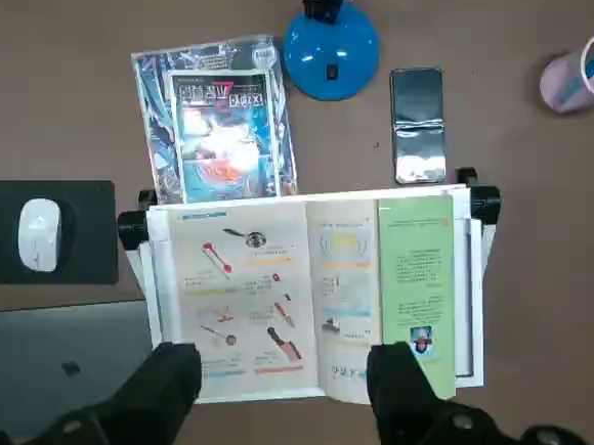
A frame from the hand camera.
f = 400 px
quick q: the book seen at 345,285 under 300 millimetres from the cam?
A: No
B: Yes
A
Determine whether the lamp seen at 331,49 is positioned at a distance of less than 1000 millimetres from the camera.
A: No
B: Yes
B
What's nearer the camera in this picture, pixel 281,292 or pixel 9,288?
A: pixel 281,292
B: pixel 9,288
A
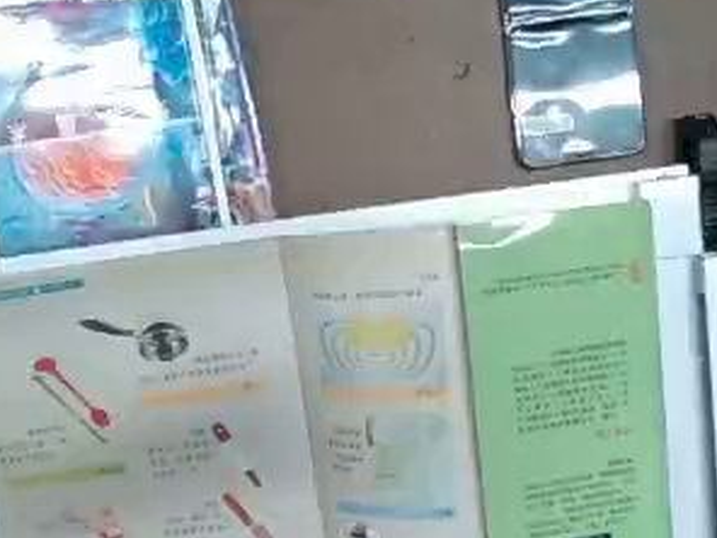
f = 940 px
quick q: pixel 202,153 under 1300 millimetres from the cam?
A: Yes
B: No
A
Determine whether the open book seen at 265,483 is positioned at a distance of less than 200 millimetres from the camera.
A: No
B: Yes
A
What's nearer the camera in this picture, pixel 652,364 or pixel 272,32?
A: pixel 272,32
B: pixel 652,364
B
